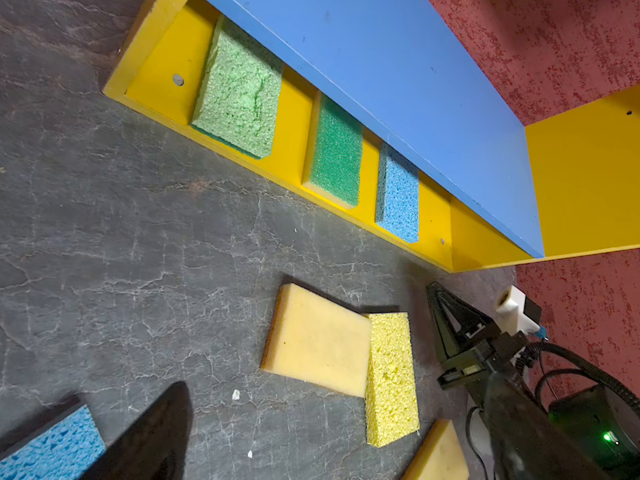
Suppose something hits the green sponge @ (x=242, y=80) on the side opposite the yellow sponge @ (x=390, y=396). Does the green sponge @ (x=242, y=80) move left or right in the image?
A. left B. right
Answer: B
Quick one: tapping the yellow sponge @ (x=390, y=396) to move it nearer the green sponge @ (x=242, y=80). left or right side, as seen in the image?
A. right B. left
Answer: A
